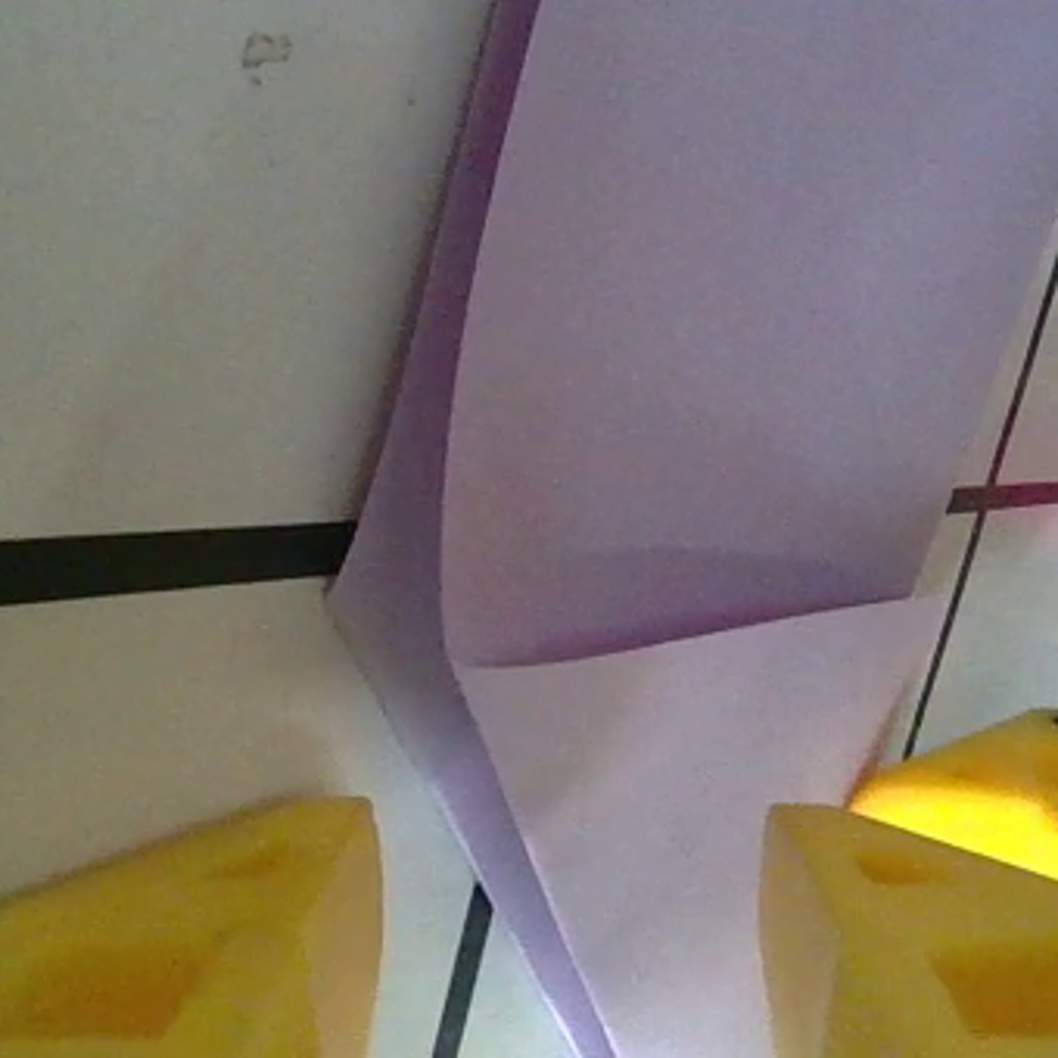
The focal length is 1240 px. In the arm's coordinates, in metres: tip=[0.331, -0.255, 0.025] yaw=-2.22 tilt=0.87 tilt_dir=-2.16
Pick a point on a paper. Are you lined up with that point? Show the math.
Paper: pixel (804, 188)
Going straight down, the gripper lands at: (450, 788)
Error right in the image ≈ 0.049 m
Error up in the image ≈ 0.041 m
Image right, in the arm's axes = (cos(yaw), sin(yaw)) = (cos(-2.22), sin(-2.22)) = (-0.605, -0.797)
Image up, in the arm's axes = (-sin(yaw), cos(yaw)) = (0.797, -0.605)
Move = error right × image right + error up × image up = 0.049 × (-0.605, -0.797) + 0.041 × (0.797, -0.605) = (0.003, -0.064) m
New position = tip + move = (0.331, -0.255) + (0.003, -0.064) = (0.334, -0.319) m
Distance to move = √(0.003² + (-0.064)²) = 0.064 m
Lined up (within 0.02 m)? 0.064 ≥ 0.02, so no
